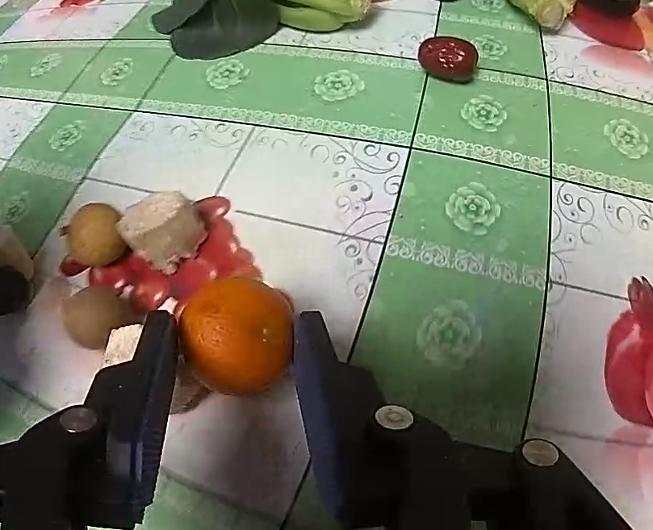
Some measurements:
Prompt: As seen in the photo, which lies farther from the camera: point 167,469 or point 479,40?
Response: Point 479,40.

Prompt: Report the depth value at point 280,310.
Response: 12.2 centimeters.

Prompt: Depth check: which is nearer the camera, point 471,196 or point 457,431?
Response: Point 457,431.

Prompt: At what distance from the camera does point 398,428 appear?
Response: 8.1 centimeters.

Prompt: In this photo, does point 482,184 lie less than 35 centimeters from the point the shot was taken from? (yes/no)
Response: Yes.

